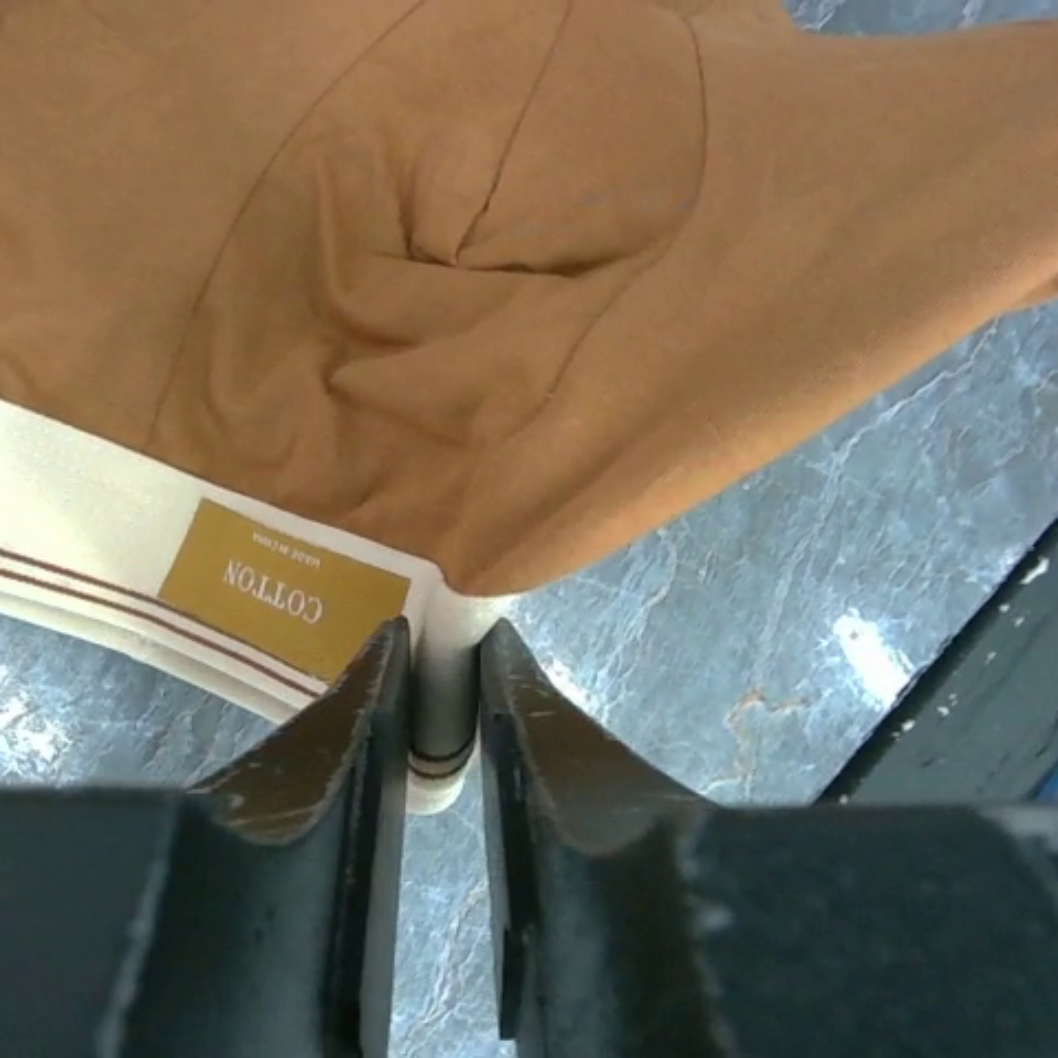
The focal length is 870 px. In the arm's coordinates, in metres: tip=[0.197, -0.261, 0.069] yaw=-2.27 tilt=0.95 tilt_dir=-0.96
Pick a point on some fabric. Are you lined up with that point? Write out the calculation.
Fabric: pixel (463, 281)
Where the gripper would land if lowered vertically: (443, 640)
Error right in the picture ≈ 0.016 m
Error up in the picture ≈ 0.074 m
Picture right, in the arm's axes = (cos(yaw), sin(yaw)) = (cos(-2.27), sin(-2.27)) = (-0.644, -0.765)
Picture up, in the arm's axes = (-sin(yaw), cos(yaw)) = (0.765, -0.644)
Move = error right × picture right + error up × picture up = 0.016 × (-0.644, -0.765) + 0.074 × (0.765, -0.644) = (0.046, -0.060) m
Target = tip + move = (0.197, -0.261) + (0.046, -0.060) = (0.243, -0.321) m
Length of the move = √(0.046² + (-0.060)²) = 0.076 m
Lined up (within 0.02 m)? 0.076 ≥ 0.02, so no
